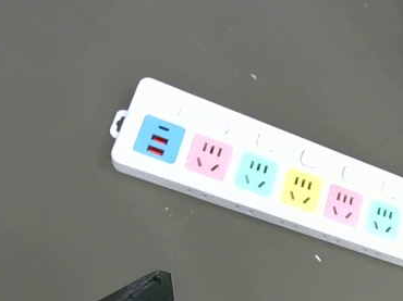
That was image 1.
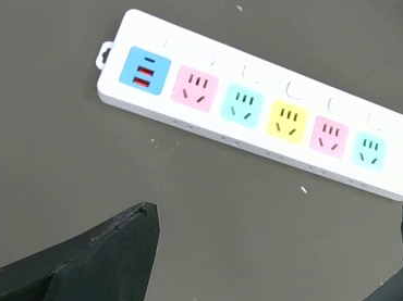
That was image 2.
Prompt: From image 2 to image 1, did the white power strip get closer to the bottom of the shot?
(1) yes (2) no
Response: 1

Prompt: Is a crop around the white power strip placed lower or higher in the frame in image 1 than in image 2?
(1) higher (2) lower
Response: 2

